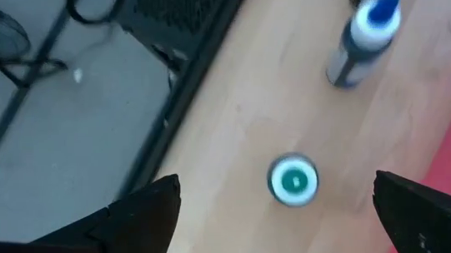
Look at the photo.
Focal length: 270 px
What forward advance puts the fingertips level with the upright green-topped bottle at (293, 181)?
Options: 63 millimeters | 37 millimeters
37 millimeters
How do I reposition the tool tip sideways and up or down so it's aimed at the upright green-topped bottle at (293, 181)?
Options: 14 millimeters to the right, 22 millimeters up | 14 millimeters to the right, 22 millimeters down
14 millimeters to the right, 22 millimeters down
